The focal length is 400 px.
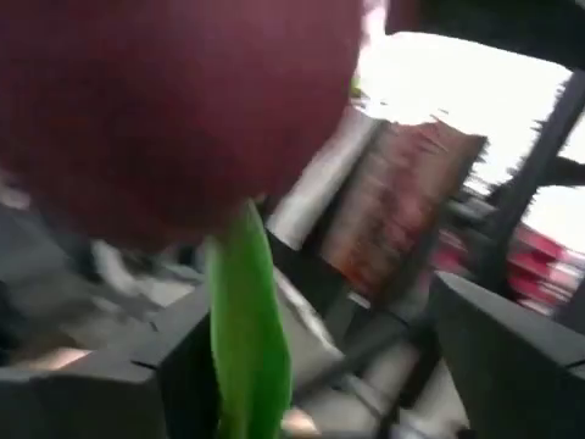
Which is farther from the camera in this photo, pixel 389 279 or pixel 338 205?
pixel 338 205

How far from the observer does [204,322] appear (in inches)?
2.93

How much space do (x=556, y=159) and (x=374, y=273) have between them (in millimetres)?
2489

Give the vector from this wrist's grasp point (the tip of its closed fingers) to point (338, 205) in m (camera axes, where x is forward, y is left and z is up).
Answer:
(3.047, -0.354, 0.131)

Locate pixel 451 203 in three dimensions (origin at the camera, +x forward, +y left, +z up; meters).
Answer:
(2.475, -1.012, 0.104)

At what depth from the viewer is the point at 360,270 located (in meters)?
2.86

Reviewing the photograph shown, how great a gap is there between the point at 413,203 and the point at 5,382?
9.064 ft

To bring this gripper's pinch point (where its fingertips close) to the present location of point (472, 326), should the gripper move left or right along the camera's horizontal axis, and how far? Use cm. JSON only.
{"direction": "right", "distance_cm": 2.4}

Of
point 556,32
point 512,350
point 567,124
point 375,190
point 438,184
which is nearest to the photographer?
point 512,350

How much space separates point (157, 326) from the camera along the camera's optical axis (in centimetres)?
7.1

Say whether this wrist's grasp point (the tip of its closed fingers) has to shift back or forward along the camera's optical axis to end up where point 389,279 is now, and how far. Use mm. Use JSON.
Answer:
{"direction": "forward", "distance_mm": 2553}

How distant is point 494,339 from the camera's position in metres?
0.07

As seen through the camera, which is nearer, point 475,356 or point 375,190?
point 475,356

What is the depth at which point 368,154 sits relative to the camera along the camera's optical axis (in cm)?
306.1

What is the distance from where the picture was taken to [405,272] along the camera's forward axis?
8.505 ft

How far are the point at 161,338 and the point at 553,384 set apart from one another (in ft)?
0.21

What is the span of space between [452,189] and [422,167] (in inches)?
11.34

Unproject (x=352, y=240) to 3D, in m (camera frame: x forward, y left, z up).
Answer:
(2.971, -0.457, -0.161)

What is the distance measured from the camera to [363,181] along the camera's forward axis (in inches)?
119.14

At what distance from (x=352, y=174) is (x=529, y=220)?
9.203ft

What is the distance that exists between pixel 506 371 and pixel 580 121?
1.133 feet

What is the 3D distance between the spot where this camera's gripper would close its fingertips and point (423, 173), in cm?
271.5

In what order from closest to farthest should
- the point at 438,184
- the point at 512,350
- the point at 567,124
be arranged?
the point at 512,350 → the point at 567,124 → the point at 438,184

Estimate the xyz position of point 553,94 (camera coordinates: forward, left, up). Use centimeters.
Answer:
(33.1, -22.5, 10.8)

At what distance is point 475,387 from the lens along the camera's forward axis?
0.08 meters

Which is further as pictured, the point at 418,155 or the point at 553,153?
the point at 418,155

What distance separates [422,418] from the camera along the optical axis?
387mm
